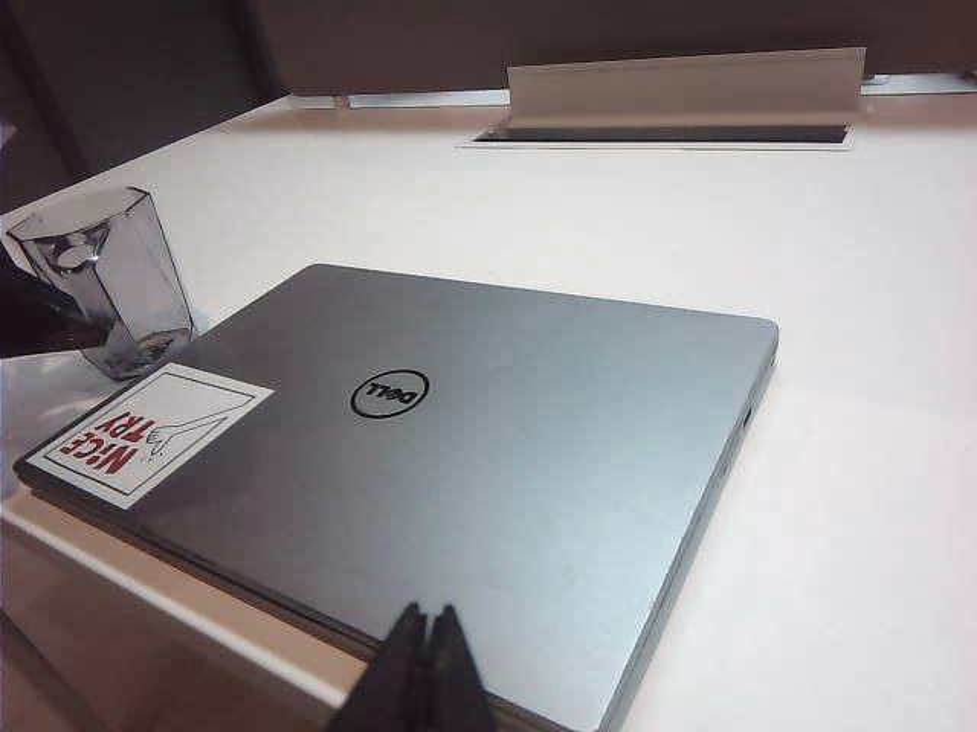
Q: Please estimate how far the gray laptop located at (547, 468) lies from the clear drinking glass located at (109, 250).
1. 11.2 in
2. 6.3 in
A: 1
